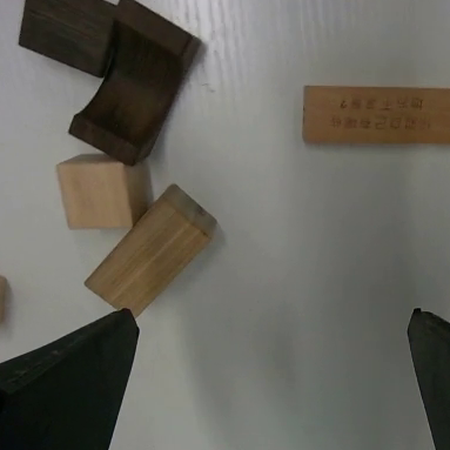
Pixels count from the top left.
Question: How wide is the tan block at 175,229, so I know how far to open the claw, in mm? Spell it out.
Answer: twenty-eight millimetres

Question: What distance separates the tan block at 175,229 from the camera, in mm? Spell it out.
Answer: two hundred four millimetres

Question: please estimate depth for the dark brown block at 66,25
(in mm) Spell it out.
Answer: one hundred eighty millimetres

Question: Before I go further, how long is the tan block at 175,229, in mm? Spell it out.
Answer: sixty-two millimetres

